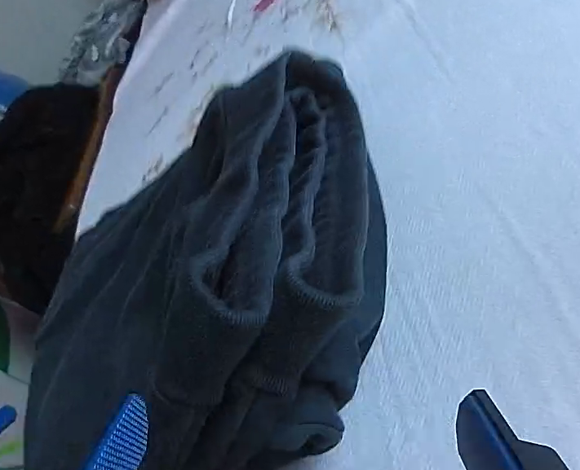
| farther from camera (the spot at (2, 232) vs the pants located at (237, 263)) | The spot at (2, 232) |
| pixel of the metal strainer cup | No metal strainer cup in view |
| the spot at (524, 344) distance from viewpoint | 14 cm |
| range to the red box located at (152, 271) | Red box not visible |
